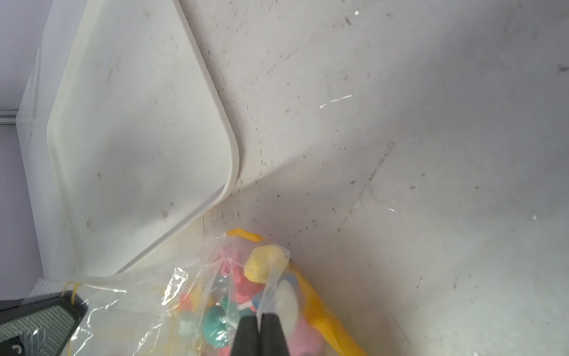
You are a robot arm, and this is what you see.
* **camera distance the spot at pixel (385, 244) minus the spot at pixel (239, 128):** -5.0 centimeters
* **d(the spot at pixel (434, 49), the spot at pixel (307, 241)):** 11.4 centimeters
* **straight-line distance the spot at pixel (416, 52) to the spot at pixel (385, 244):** 8.7 centimeters
